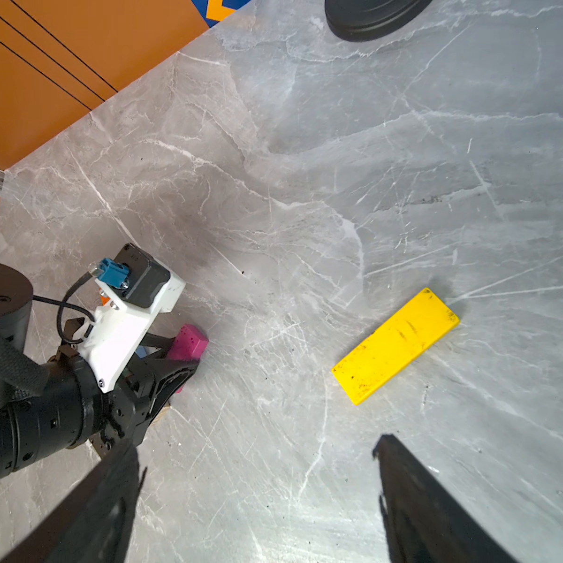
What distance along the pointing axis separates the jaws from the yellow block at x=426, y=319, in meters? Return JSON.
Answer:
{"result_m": 0.120}
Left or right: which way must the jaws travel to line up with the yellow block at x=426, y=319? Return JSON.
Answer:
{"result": "right"}
